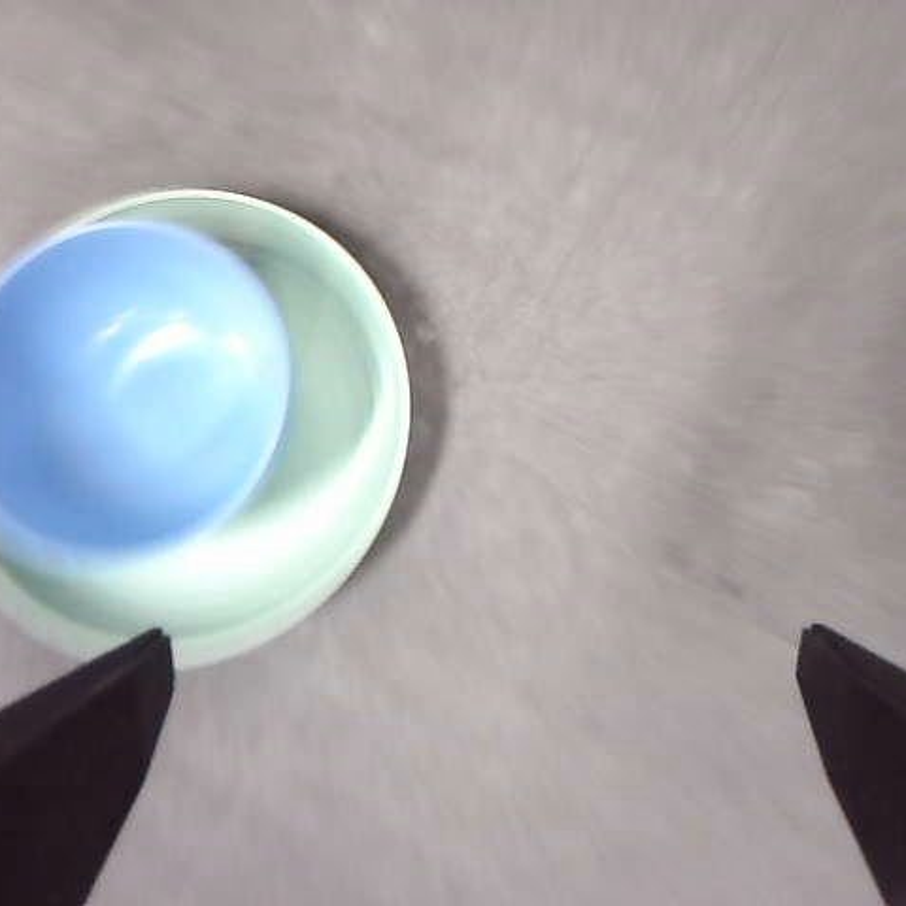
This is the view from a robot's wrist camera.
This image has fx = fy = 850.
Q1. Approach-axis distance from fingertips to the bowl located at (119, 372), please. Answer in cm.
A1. 24.9 cm.

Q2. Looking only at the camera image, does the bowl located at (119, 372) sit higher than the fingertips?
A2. Yes.

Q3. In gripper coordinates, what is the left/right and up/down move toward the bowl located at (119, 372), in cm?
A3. Left 15.6 cm and down 2.9 cm.

